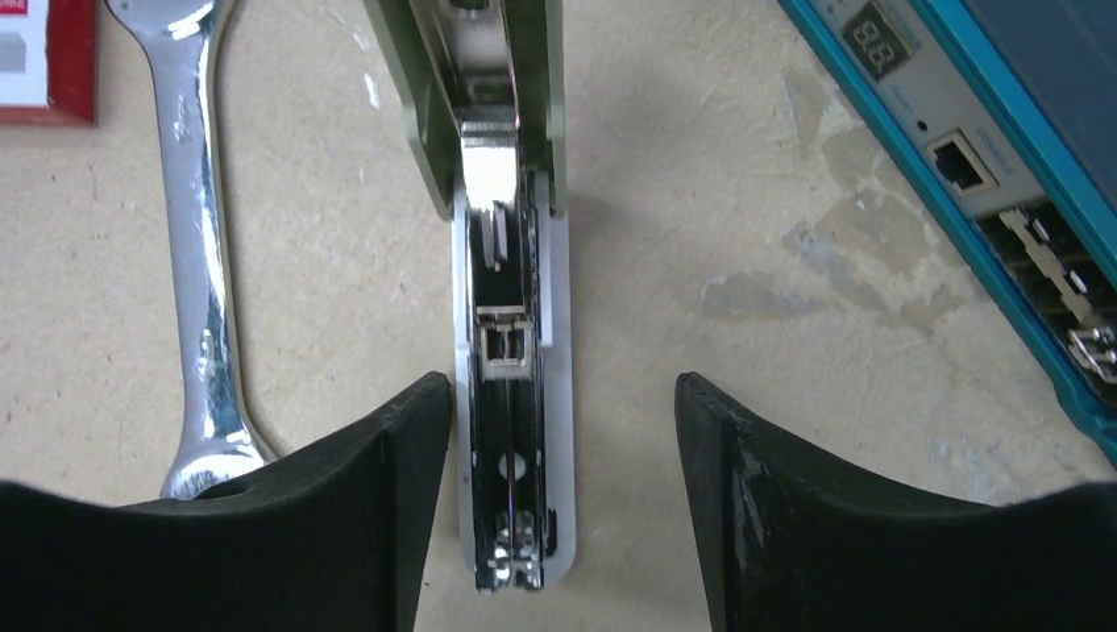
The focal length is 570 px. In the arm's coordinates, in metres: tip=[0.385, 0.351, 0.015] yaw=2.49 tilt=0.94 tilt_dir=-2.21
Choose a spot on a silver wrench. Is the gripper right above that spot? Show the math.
Silver wrench: pixel (183, 59)
Where the gripper would land: (563, 383)
Gap right in the image ≈ -0.100 m
Gap up in the image ≈ 0.086 m
Image right, in the arm's axes = (cos(yaw), sin(yaw)) = (cos(2.49), sin(2.49)) = (-0.795, 0.606)
Image up, in the arm's axes = (-sin(yaw), cos(yaw)) = (-0.606, -0.795)
Move = gap right * image right + gap up * image up = -0.100 * (-0.795, 0.606) + 0.086 * (-0.606, -0.795) = (0.027, -0.129) m
Target = tip + move = (0.385, 0.351) + (0.027, -0.129) = (0.412, 0.222) m
Distance to move = sqrt(0.027^2 + (-0.129)^2) = 0.132 m
Lined up (within 0.02 m)? 0.132 >= 0.02, so no
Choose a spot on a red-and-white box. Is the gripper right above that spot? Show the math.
Red-and-white box: pixel (48, 26)
Where the gripper would land: (563, 383)
Gap right in the image ≈ -0.126 m
Gap up in the image ≈ 0.089 m
Image right, in the arm's axes = (cos(yaw), sin(yaw)) = (cos(2.49), sin(2.49)) = (-0.795, 0.606)
Image up, in the arm's axes = (-sin(yaw), cos(yaw)) = (-0.606, -0.795)
Move = gap right * image right + gap up * image up = -0.126 * (-0.795, 0.606) + 0.089 * (-0.606, -0.795) = (0.046, -0.147) m
Target = tip + move = (0.385, 0.351) + (0.046, -0.147) = (0.431, 0.204) m
Distance to move = sqrt(0.046^2 + (-0.147)^2) = 0.154 m
Lined up (within 0.02 m)? 0.154 >= 0.02, so no
